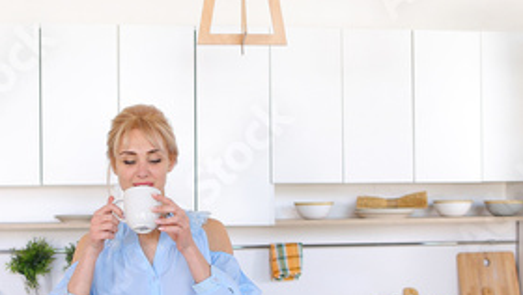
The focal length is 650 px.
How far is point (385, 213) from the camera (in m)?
2.643
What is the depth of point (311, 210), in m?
2.631
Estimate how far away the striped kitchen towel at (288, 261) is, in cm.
272.3
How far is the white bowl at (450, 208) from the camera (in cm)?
269.1
